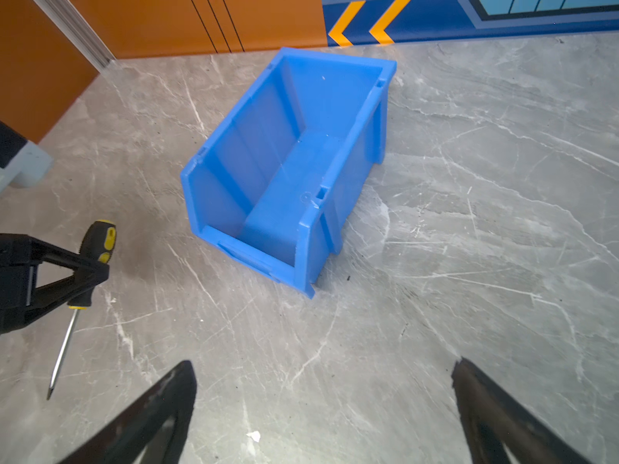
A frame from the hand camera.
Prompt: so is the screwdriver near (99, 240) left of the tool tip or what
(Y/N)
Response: Y

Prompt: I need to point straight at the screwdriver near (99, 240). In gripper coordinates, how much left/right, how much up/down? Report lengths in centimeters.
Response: 22.5 centimeters to the left and 4.5 centimeters down

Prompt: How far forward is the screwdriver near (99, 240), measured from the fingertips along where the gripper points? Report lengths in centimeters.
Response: 16.8 centimeters

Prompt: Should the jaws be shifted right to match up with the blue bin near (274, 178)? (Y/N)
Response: N

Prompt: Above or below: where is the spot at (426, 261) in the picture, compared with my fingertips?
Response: above

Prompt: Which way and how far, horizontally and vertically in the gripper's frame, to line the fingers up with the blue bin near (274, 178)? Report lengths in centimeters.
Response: 6.9 centimeters to the left and 2.8 centimeters down

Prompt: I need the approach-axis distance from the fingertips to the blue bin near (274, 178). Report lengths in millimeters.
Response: 310 millimeters

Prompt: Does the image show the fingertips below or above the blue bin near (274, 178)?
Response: below

